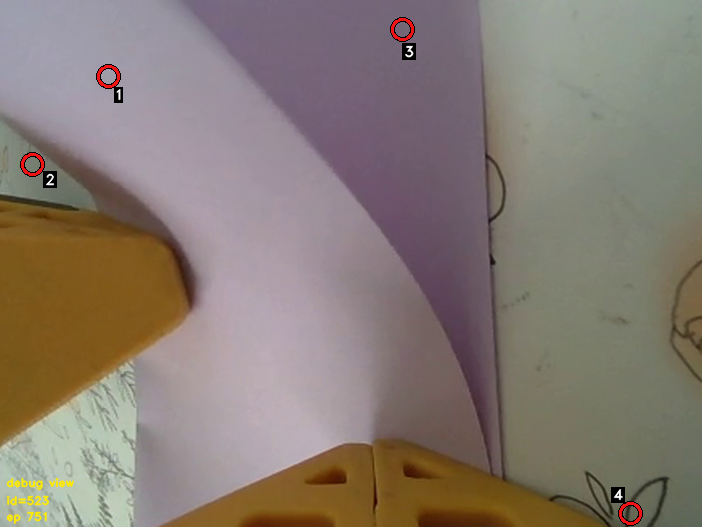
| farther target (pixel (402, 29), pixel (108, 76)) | Pixel (108, 76). |
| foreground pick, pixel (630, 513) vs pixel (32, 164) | Pixel (630, 513). |
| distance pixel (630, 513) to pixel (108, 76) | 9.9 cm. |
